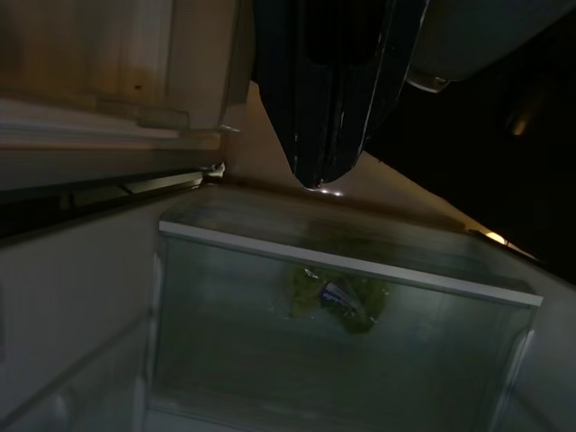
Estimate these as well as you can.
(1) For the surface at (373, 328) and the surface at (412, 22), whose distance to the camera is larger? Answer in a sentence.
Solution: Out of the surface at (373, 328) and the surface at (412, 22), the one further from the camera is the surface at (373, 328).
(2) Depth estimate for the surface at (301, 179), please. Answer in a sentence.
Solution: Measured from the camera, the surface at (301, 179) is 10.2 cm away.
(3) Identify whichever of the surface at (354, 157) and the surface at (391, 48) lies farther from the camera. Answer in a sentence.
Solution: In terms of distance to the camera, between the surface at (354, 157) and the surface at (391, 48) the larger belongs to the surface at (354, 157).
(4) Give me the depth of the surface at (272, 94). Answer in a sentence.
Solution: The distance between the lens and the surface at (272, 94) is 7.6 cm.
